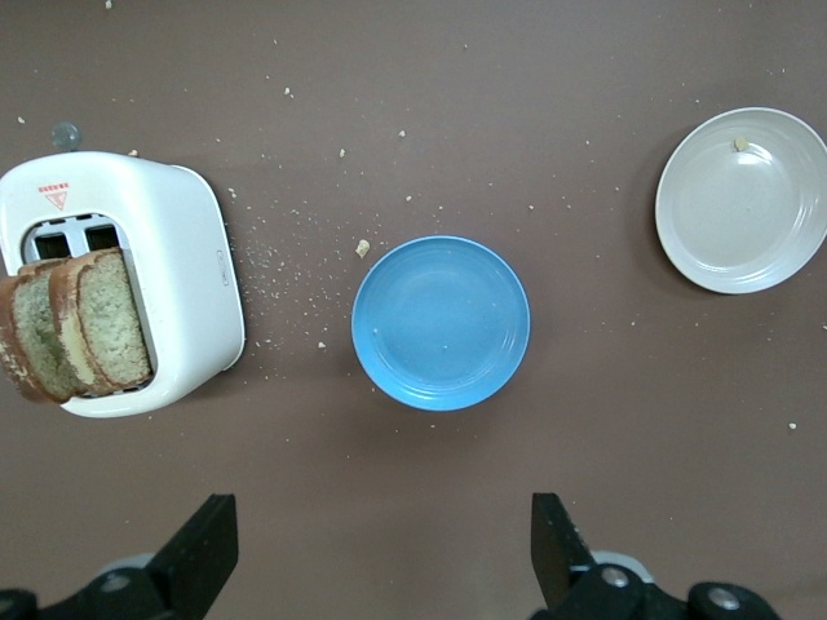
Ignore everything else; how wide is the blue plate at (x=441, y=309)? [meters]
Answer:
0.198 m.
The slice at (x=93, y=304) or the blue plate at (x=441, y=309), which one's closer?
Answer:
The slice.
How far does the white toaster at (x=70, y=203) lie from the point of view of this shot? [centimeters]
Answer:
39.4 cm.
